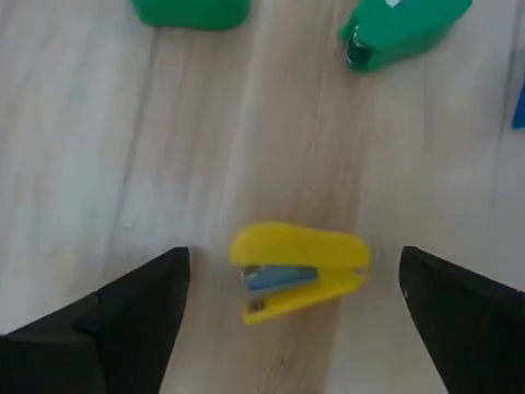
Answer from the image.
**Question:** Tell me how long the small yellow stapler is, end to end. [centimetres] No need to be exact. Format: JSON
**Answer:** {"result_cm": 3}

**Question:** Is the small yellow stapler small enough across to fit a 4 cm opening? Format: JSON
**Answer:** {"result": true}

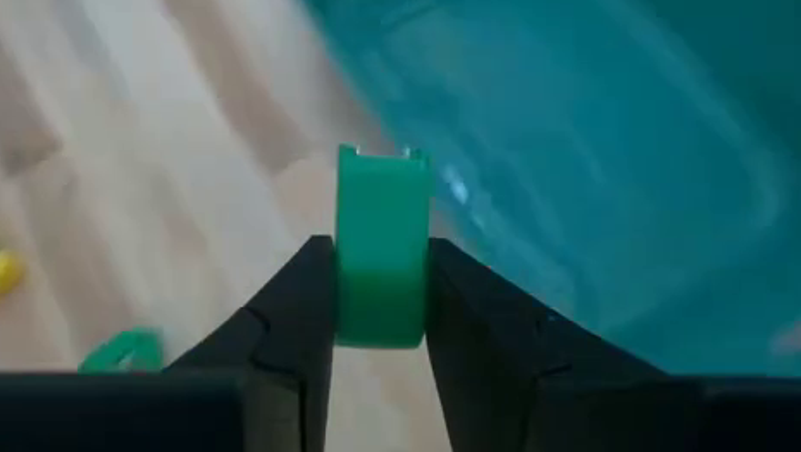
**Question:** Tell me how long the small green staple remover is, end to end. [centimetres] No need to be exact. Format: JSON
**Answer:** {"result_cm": 3}

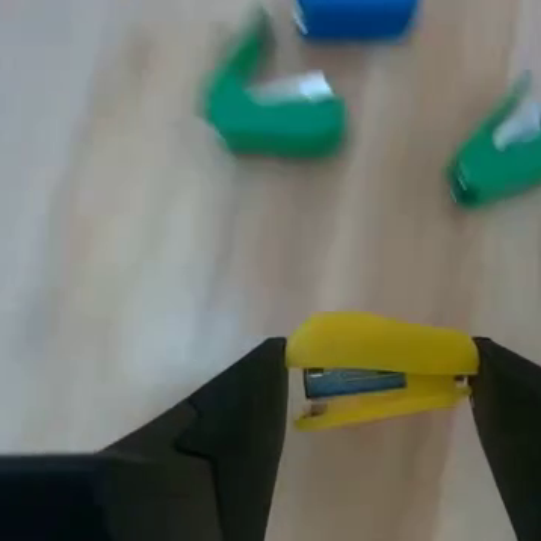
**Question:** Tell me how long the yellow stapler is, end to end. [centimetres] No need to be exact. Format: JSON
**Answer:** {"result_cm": 4}

